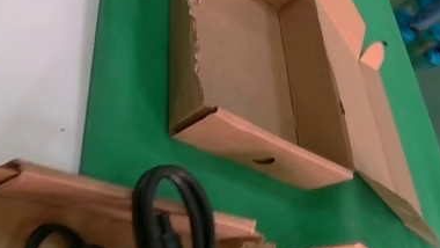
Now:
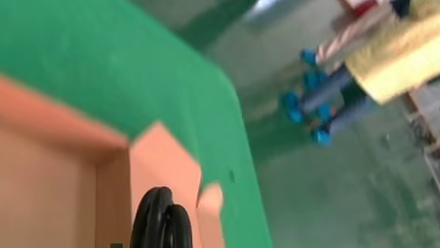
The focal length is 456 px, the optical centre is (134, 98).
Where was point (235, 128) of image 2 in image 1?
[383, 5]
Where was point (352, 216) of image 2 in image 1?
out of view
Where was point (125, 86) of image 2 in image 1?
out of view
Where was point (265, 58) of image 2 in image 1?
out of view
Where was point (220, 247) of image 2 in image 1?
[384, 99]
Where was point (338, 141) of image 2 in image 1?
out of view
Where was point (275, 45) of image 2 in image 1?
out of view
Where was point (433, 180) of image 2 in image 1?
out of view
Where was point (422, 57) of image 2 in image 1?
out of view
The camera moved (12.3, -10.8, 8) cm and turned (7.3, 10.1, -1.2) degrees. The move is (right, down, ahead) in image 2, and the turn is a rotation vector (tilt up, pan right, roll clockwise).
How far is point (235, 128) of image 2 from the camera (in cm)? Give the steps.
Same point in image 1: (383, 5)
Lens distortion: small
Without the rotation = (383, 5) rotated by (-7.3, -10.1, 1.2) degrees = (285, 73)
Shift in y = 73 - 128 = -55 px
Pixels from centre = 73 - 98 = -25 px
Depth = (focal length × move down - pixels from centre × move ahead) / shift = (456 × (-10.8) - (-25) × 8) / (-55) = (-4924.8 - (-200)) / (-55) = -4724.8 / (-55) = 85.9 cm
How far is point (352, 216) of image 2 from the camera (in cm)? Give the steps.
Same point in image 1: out of view, so can't triangulate
Estimated depth ≈ 312.5 cm
